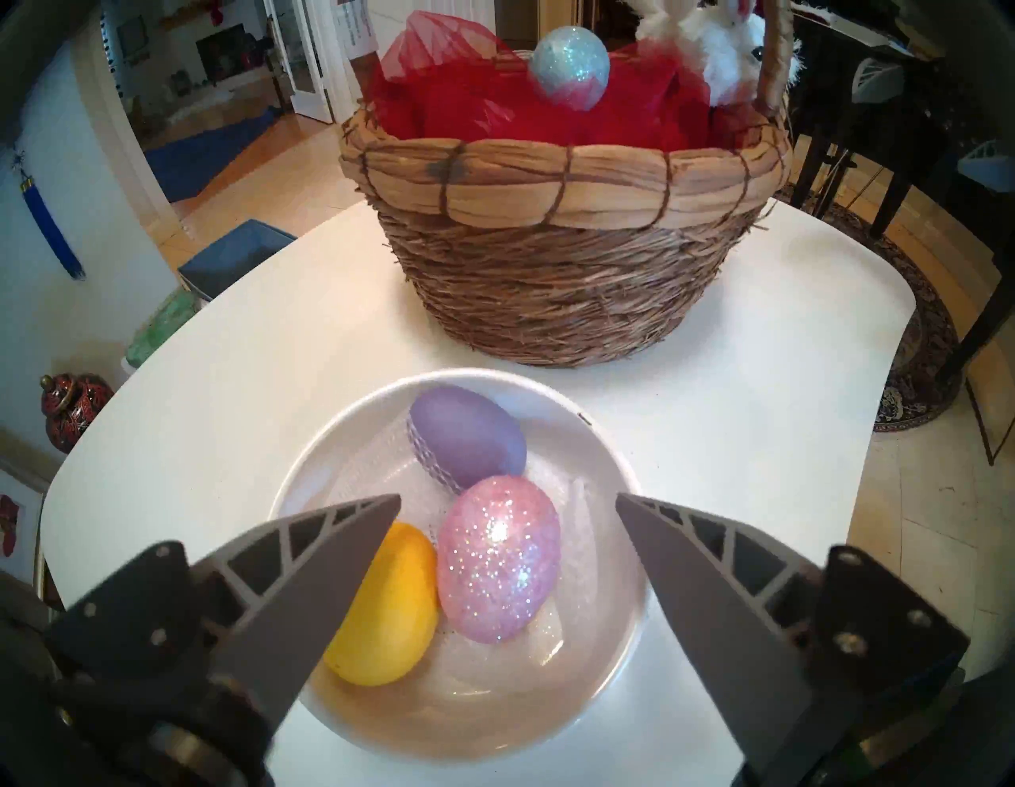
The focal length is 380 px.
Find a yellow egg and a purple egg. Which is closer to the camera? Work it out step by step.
Yellow egg: pixel (386, 610), depth ≈ 11.4 cm
Purple egg: pixel (467, 432), depth ≈ 15.1 cm
Compare the depths: 11.4 < 15.1
Closer: yellow egg
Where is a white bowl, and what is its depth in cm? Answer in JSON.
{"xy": [577, 707], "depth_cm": 9.8}
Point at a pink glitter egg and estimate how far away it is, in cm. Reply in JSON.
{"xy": [499, 558], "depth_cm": 11.9}
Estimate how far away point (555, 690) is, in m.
0.116
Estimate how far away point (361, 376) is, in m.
0.236
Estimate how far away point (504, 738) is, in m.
0.097
